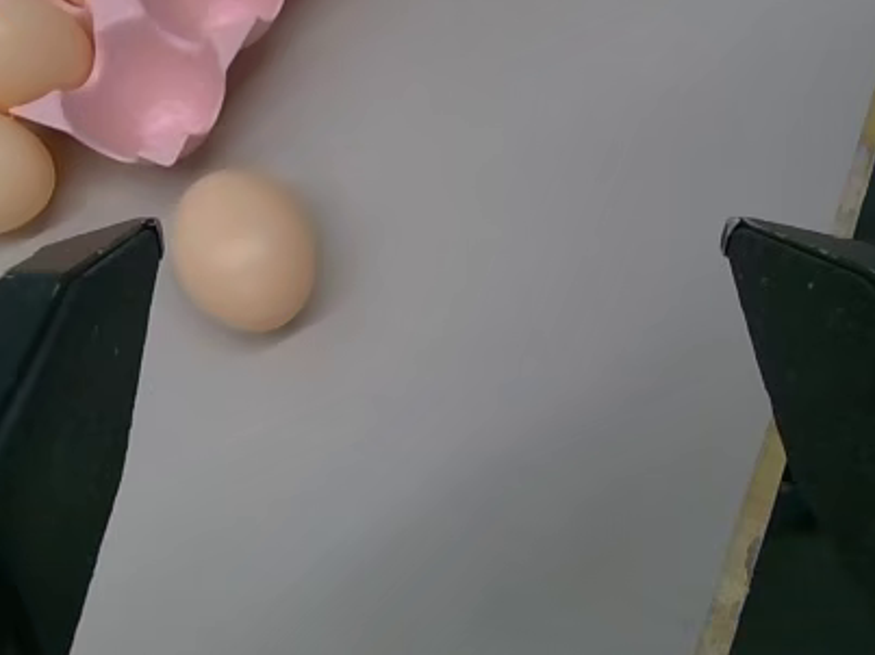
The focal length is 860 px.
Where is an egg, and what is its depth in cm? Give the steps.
Location: (242, 230)
Endpoints: (243, 172), (243, 330)
Span in pixels = 330 - 172 = 158 px
Physical span ≈ 4.3 cm
Distance = focal length × physical span / span in pixels = 860 × 4.3 / 158 = 23.4 cm
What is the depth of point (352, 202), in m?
0.26
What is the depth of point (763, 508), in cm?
20.9
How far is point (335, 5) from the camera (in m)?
0.31
